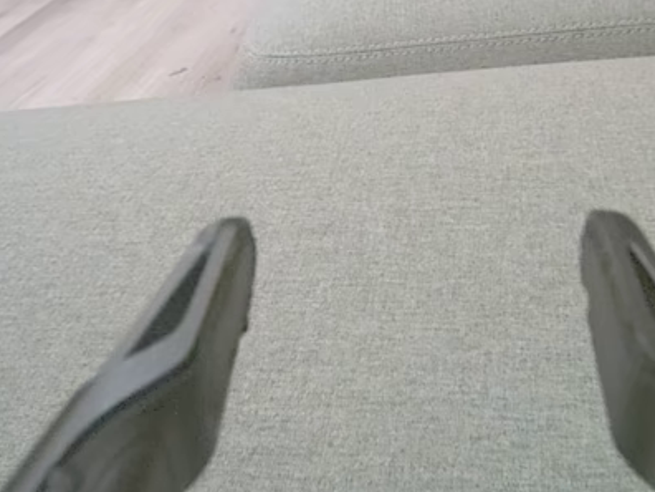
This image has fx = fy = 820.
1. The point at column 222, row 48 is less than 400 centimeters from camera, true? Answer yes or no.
Yes.
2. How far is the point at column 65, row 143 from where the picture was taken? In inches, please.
18.3
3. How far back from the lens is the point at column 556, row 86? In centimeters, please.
41.3
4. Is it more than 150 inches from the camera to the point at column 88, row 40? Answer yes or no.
No.
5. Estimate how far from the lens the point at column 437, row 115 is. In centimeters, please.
40.1
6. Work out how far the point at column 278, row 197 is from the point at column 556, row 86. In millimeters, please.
165
